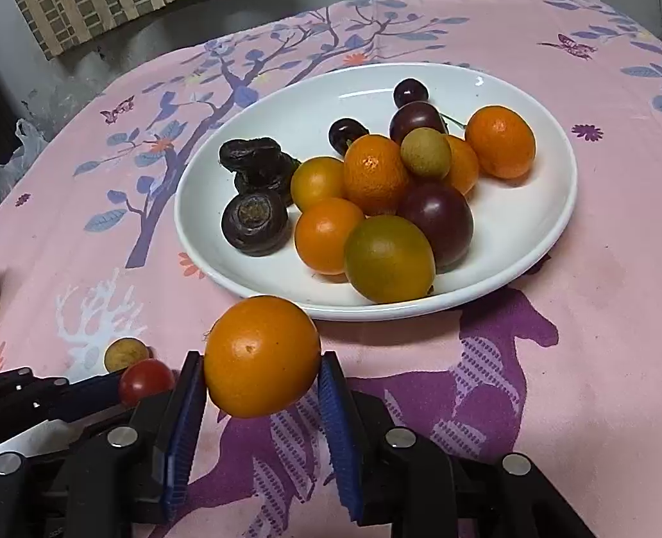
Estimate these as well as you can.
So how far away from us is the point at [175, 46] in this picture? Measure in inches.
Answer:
Around 38.8 inches.
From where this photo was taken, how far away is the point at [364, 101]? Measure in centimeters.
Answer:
Around 31.1 centimeters.
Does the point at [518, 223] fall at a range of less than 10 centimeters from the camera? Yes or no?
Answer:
No.
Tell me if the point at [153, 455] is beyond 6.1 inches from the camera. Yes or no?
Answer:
No.
